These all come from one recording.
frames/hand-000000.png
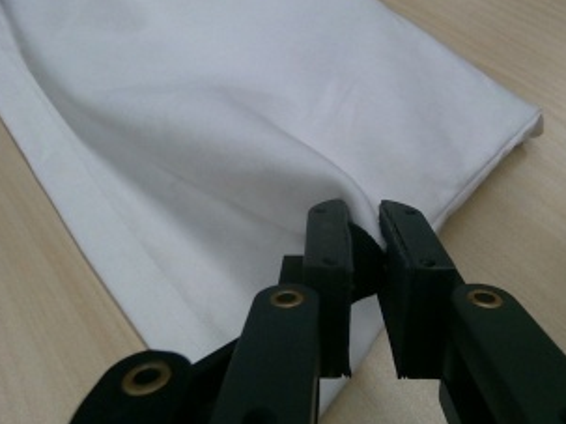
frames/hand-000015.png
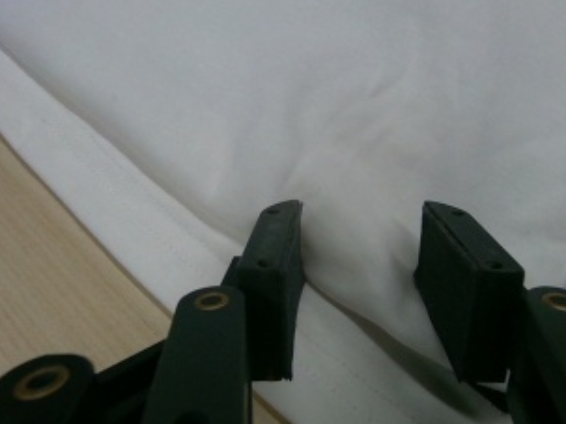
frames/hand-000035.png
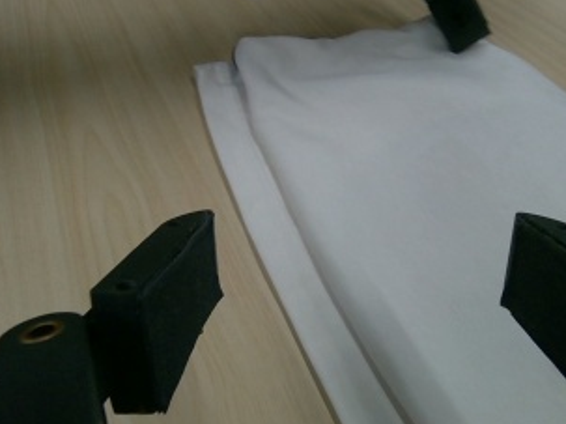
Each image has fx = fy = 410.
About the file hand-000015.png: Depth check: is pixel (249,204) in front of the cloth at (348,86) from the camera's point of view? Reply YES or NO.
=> YES
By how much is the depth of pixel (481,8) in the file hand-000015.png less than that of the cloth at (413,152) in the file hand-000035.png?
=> 46 mm
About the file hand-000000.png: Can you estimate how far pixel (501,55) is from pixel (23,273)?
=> 251 mm
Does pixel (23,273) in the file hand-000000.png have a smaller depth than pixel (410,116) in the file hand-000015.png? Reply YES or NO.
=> NO
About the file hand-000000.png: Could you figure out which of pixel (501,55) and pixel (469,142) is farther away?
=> Pixel (501,55)
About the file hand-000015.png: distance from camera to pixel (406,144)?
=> 117 mm
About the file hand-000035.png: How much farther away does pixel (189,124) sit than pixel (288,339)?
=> 70 mm
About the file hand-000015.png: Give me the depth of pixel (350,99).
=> 131 mm
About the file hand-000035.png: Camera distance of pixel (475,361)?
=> 144 mm
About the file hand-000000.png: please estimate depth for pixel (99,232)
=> 169 mm
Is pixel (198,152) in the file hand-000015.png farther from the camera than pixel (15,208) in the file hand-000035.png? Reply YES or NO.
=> NO
